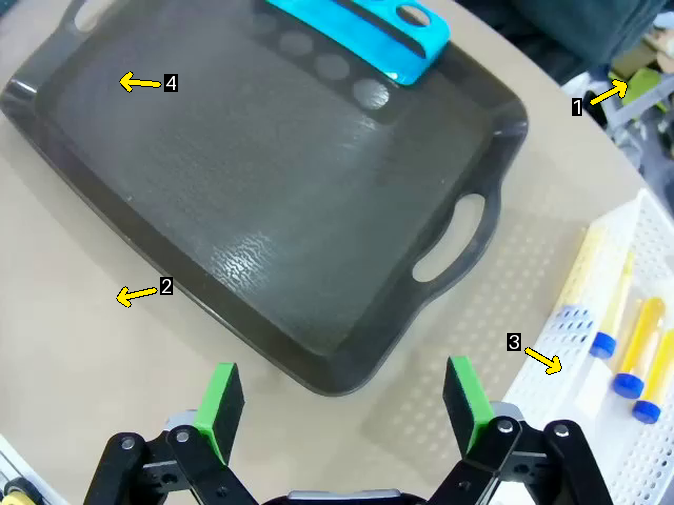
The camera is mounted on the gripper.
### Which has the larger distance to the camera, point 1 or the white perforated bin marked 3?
Point 1

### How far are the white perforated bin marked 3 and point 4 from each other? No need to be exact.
40 centimetres

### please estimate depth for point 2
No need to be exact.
24 centimetres

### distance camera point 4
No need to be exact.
26 centimetres

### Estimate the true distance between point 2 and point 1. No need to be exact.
237 centimetres

